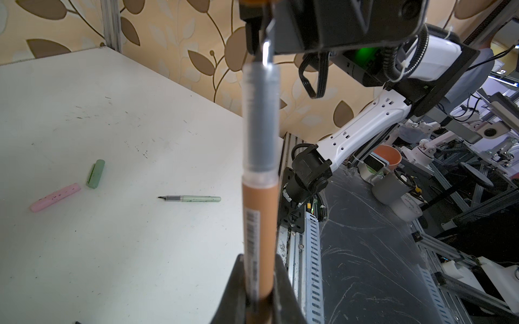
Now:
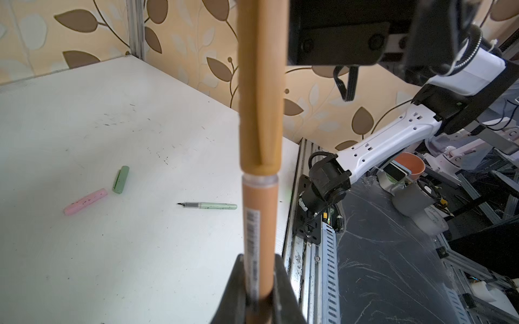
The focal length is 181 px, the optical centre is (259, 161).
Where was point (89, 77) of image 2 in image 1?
[58, 68]
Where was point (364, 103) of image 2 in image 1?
[344, 97]
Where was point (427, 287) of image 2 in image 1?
[403, 268]
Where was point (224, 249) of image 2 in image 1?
[208, 241]
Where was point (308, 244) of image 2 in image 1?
[292, 233]
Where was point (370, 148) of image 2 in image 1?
[347, 136]
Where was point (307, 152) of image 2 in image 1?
[291, 145]
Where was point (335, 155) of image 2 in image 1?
[315, 146]
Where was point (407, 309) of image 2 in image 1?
[385, 290]
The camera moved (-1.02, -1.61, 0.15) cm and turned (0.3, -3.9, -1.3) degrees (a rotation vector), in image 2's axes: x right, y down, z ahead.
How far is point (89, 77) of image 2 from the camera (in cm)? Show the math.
In image 1: (58, 68)
Lens distortion: small, but non-square pixels can throw off triangulation
Estimated depth ≈ 51.4 cm
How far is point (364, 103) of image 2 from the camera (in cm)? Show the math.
In image 1: (344, 97)
Lens distortion: small
With the camera's turn undone = (344, 97) rotated by (-0.3, 3.9, 1.3) degrees = (361, 98)
Shift in y = 98 − 103 = -5 px, too small to triangulate
Estimated depth ≈ 61.4 cm
